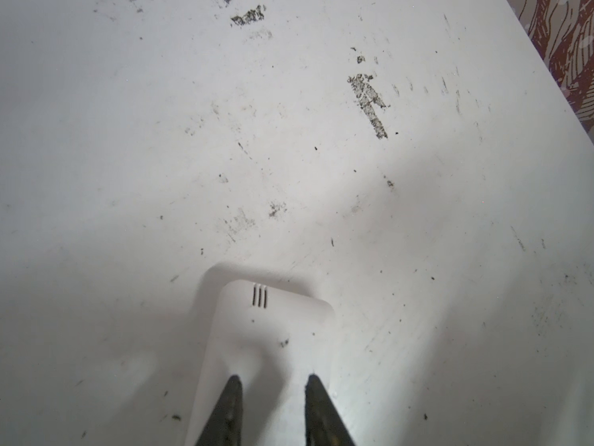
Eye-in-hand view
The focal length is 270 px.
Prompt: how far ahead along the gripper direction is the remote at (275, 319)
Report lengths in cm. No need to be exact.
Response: 2 centimetres

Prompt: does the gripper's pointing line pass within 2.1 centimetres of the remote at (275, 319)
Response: yes

